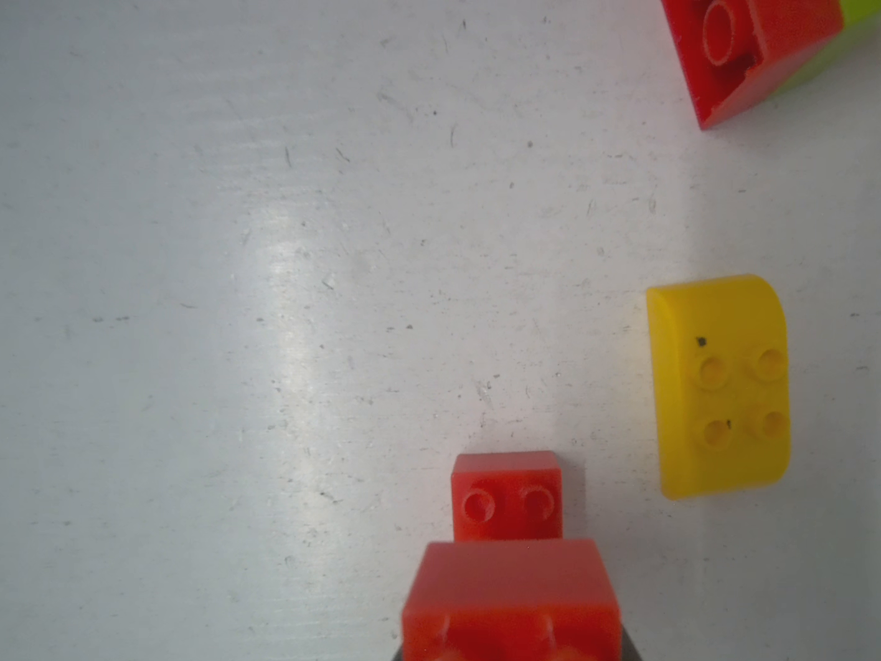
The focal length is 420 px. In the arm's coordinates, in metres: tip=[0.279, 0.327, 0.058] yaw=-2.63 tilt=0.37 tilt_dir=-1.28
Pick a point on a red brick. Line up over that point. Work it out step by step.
Red brick: at (510, 595)
Where the gripper would land: (481, 536)
Gap right in the image ≈ -0.003 m
Gap up in the image ≈ 0.025 m, after correcting for the viewing angle (in raw pixels, the point is below the landing spot)
Image right, in the arm's axes = (cos(yaw), sin(yaw)) = (cos(-2.63), sin(-2.63)) = (-0.872, -0.490)
Image up, in the arm's axes = (-sin(yaw), cos(yaw)) = (0.490, -0.872)
Move = gap right × image right + gap up × image up = -0.003 × (-0.872, -0.490) + 0.025 × (0.490, -0.872) = (0.015, -0.020) m
Target = tip + move = (0.279, 0.327) + (0.015, -0.020) = (0.294, 0.307) m
Distance to move = √(0.015² + (-0.020)²) = 0.025 m
Lined up before moving (within 0.02 m)? 0.025 ≥ 0.02, so no
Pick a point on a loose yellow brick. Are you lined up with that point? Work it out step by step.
Loose yellow brick: at (720, 387)
Where the gripper would land: (481, 536)
Gap right in the image ≈ 0.063 m
Gap up in the image ≈ 0.048 m
Image right, in the arm's axes = (cos(yaw), sin(yaw)) = (cos(-2.63), sin(-2.63)) = (-0.872, -0.490)
Image up, in the arm's axes = (-sin(yaw), cos(yaw)) = (0.490, -0.872)
Move = gap right × image right + gap up × image up = 0.063 × (-0.872, -0.490) + 0.048 × (0.490, -0.872) = (-0.031, -0.073) m
Target = tip + move = (0.279, 0.327) + (-0.031, -0.073) = (0.248, 0.254) m
Distance to move = √((-0.031)² + (-0.073)²) = 0.079 m
Lined up (within 0.02 m)? 0.079 ≥ 0.02, so no
